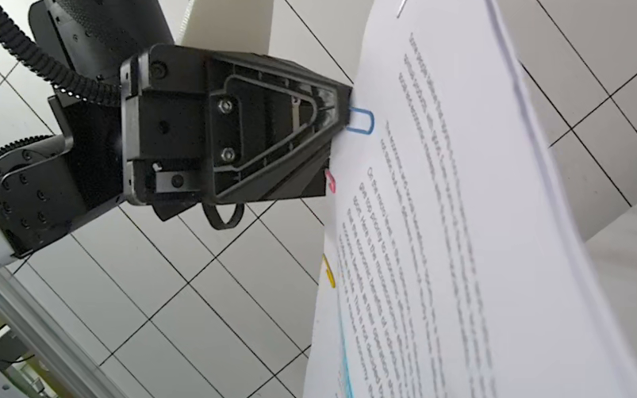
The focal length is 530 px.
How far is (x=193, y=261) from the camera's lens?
2.503 feet

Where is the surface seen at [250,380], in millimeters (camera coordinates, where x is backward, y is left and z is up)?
(-789, 85, -230)

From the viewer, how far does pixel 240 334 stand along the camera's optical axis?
0.775m

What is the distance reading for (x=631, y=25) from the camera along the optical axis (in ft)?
1.740

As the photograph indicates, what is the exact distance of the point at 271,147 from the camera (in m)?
0.244

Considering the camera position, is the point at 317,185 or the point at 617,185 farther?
the point at 617,185

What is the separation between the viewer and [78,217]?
14.36 inches

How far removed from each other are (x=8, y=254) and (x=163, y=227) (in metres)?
0.364

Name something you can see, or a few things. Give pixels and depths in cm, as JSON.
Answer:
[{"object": "blue paperclip", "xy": [363, 123], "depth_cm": 20.1}]

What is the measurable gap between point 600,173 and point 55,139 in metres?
0.540

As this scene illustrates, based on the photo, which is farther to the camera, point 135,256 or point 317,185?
point 135,256

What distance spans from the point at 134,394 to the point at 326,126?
73.3 cm

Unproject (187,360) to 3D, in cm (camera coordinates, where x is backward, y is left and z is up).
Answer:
(-80.8, 17.2, -20.5)

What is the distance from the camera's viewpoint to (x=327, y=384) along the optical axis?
252 mm

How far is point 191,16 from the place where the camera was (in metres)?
0.274

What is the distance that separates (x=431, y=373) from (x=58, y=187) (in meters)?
0.304

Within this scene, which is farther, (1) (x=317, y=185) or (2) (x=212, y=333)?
(2) (x=212, y=333)

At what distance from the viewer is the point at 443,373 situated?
0.115 metres
